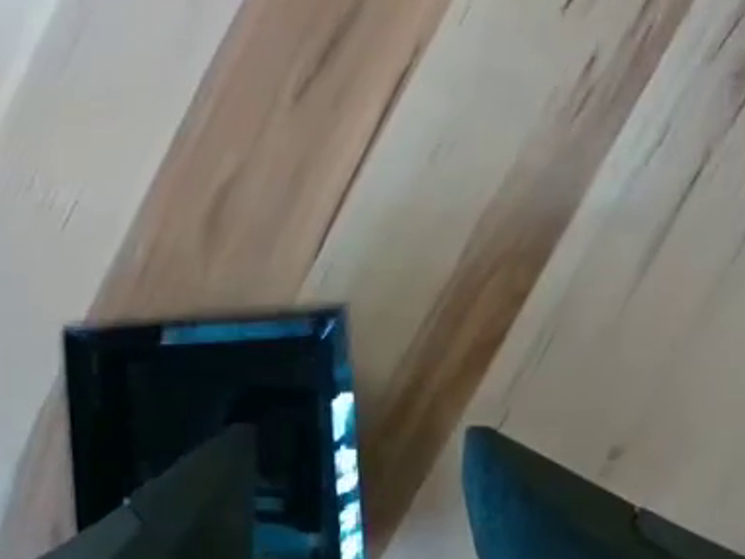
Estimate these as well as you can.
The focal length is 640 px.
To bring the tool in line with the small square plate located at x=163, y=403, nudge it left.
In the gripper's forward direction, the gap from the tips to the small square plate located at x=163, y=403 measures three centimetres.
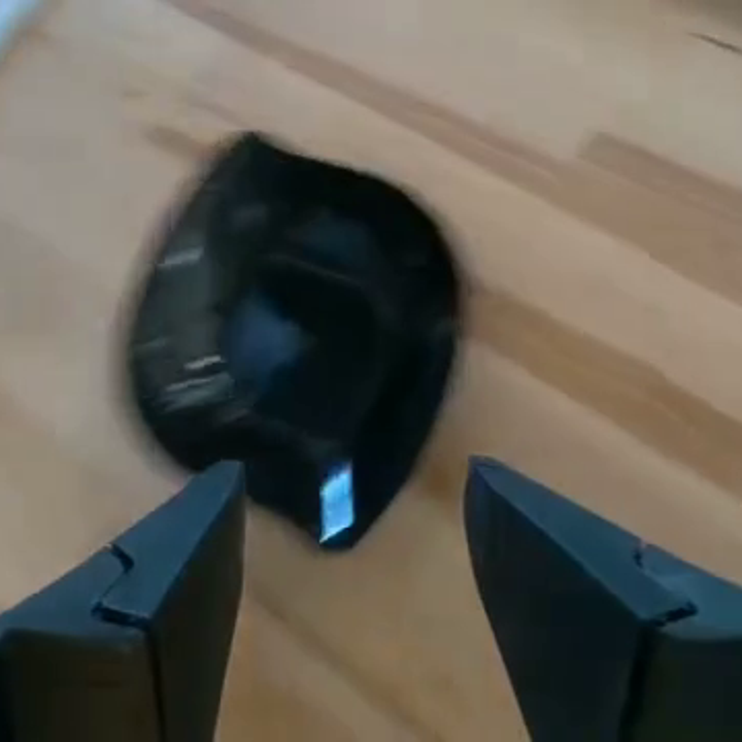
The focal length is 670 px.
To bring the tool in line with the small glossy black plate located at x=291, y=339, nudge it left.
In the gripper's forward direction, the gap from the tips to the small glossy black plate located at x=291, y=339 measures seven centimetres.
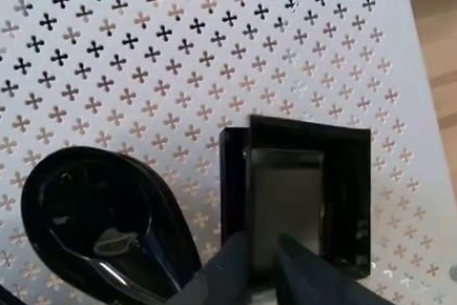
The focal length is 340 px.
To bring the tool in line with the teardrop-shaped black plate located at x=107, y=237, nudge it left.
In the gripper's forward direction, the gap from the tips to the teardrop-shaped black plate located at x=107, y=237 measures two centimetres.
